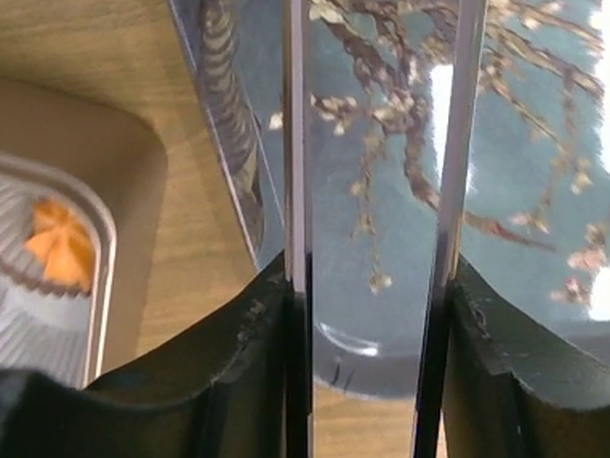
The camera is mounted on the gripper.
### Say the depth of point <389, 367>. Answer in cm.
28.5 centimeters.

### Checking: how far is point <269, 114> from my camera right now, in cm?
23.1 centimeters.

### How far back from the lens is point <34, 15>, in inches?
9.0 inches.

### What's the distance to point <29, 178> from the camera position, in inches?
7.7 inches.

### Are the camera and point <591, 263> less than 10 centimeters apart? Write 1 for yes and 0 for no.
0

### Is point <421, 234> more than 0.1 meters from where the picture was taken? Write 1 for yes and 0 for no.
1

